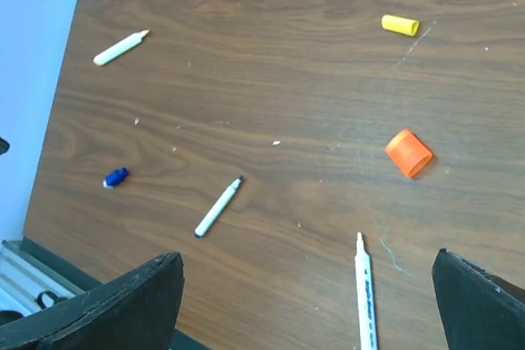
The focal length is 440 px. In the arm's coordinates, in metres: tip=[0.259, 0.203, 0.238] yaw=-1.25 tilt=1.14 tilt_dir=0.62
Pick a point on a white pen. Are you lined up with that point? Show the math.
White pen: pixel (219, 206)
Spot straight below the gripper: (465, 274)
Offset right in the image ~ -0.247 m
Offset up in the image ~ 0.075 m
Image right, in the arm's axes = (cos(yaw), sin(yaw)) = (cos(-1.25), sin(-1.25)) = (0.315, -0.949)
Image up, in the arm's axes = (-sin(yaw), cos(yaw)) = (0.949, 0.315)
Move = offset right * image right + offset up * image up = -0.247 * (0.315, -0.949) + 0.075 * (0.949, 0.315) = (-0.007, 0.258) m
New position = tip + move = (0.259, 0.203) + (-0.007, 0.258) = (0.252, 0.461) m
Distance to move = sqrt((-0.007)**2 + 0.258**2) = 0.258 m
Lined up (within 0.02 m)? 0.258 >= 0.02, so no
